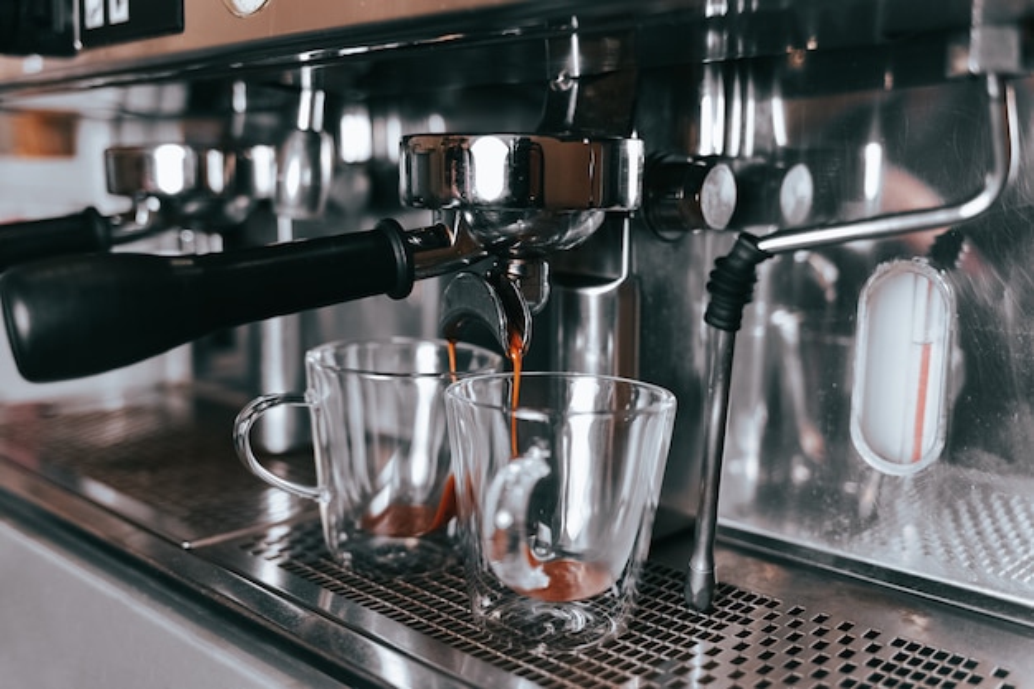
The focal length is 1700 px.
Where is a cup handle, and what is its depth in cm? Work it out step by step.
Location: (514, 522)
Edges: (511, 587), (516, 458)
Apparent size = sqrt((516 - 511)**2 + (587 - 458)**2) = 129 px
Physical size ~ 3.6 cm
Distance = focal length * physical size / apparent size = 1700 * 3.6 / 129 = 47.4 cm
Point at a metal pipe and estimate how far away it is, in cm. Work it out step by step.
Location: (711, 473)
Edges: (697, 608), (724, 331)
Apparent size = sqrt((724 - 697)**2 + (608 - 331)**2) = 278 px
Physical size ~ 8.2 cm
Distance = focal length * physical size / apparent size = 1700 * 8.2 / 278 = 50.1 cm
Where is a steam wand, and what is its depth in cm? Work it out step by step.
Location: (808, 238)
Edges: (684, 595), (991, 75)
Apparent size = sqrt((991 - 684)**2 + (595 - 75)**2) = 604 px
Physical size ~ 17.6 cm
Distance = focal length * physical size / apparent size = 1700 * 17.6 / 604 = 49.5 cm
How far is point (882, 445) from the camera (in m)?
0.532
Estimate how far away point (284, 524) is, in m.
0.583
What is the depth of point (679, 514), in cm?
57.2
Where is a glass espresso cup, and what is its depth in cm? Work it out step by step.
Location: (555, 499)
Edges: (545, 648), (562, 374)
Apparent size = sqrt((562 - 545)**2 + (648 - 374)**2) = 275 px
Physical size ~ 7.6 cm
Distance = focal length * physical size / apparent size = 1700 * 7.6 / 275 = 47.0 cm
